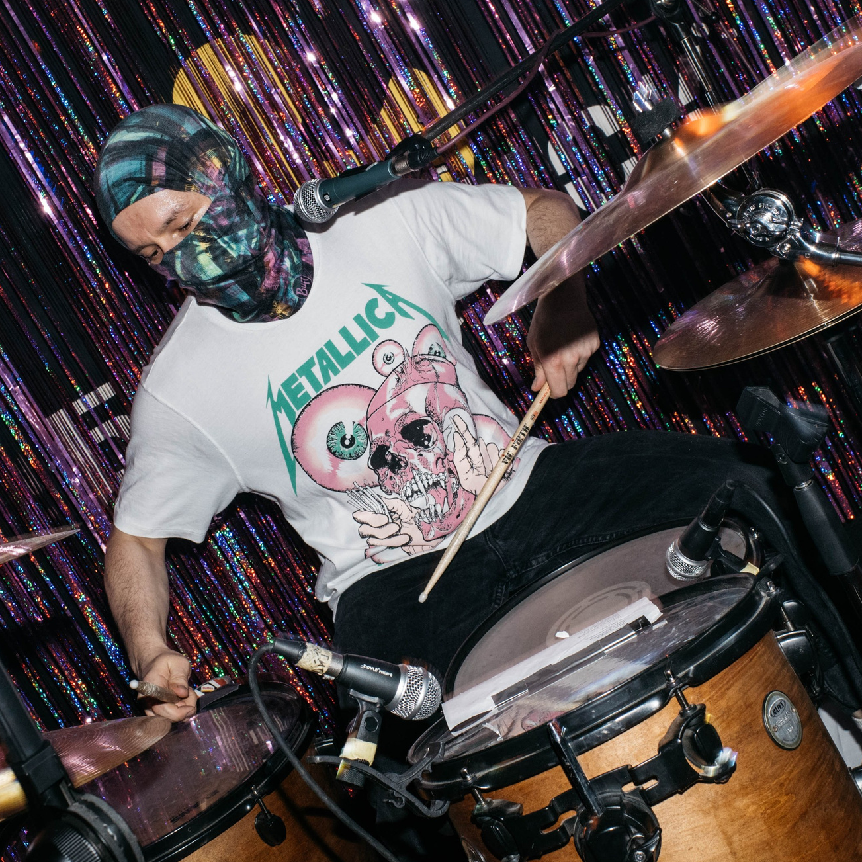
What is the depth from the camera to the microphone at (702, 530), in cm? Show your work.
Opposite edges: (726, 480), (692, 579)
True span across the line of sight ≈ 10.3 cm
Span in pixels = √((726 - 692)² + (579 - 480)²) = 105 px
Focal length ≈ 1320 px
Distance from the camera = focal length × true span / span in pixels = 1320 × 10.3 / 105 = 129.5 cm
